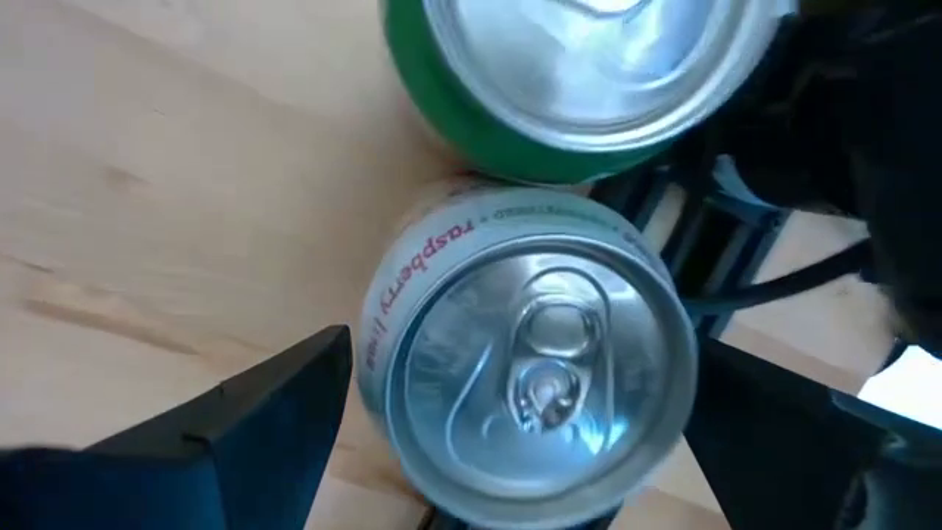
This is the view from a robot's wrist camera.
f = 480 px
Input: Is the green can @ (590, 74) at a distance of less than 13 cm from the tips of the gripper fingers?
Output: Yes.
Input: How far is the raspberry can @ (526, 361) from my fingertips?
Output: Around 2.4 cm.
